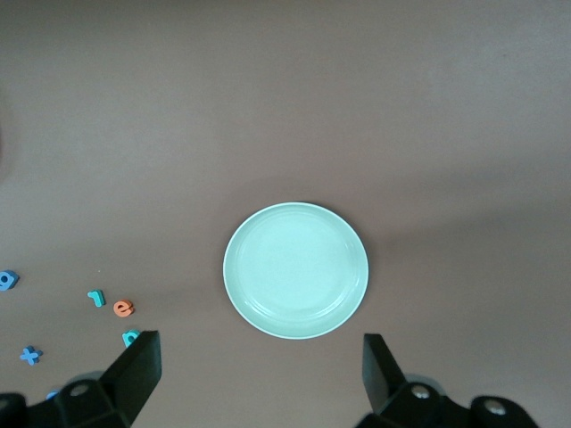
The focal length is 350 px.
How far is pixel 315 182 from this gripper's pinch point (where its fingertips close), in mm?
323

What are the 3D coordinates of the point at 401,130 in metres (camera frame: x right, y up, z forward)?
(0.147, 0.110, 0.445)

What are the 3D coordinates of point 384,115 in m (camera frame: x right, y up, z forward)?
(0.125, 0.129, 0.442)

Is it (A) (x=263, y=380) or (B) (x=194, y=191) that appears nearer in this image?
(B) (x=194, y=191)

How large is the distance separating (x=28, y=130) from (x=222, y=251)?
1.030 ft

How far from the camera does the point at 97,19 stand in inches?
17.24

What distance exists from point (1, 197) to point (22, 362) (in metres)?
0.267

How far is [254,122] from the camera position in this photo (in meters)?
0.454

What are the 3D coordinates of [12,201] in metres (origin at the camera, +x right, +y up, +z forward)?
(-0.399, 0.019, 0.494)

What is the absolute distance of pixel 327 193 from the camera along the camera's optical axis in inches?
18.40

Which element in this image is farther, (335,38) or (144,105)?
(144,105)

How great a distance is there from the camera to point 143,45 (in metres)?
0.441

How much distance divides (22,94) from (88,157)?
0.385 feet

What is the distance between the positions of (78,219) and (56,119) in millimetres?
140

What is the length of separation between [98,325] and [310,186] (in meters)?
0.389

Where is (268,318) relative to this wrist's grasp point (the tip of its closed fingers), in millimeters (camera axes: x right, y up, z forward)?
(-18, -91, 338)

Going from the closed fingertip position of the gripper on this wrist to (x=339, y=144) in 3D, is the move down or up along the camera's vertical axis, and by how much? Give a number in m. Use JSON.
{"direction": "up", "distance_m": 0.152}

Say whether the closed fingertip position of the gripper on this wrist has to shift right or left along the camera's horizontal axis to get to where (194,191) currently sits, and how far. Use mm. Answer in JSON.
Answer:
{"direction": "left", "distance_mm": 119}

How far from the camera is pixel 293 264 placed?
19.27 inches

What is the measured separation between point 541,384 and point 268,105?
1.847ft

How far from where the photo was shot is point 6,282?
0.510m

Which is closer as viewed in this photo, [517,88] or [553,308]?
[517,88]

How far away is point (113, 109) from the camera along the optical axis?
0.460 m

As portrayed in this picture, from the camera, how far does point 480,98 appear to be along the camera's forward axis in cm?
43.2

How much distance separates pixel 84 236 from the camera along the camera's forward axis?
500mm
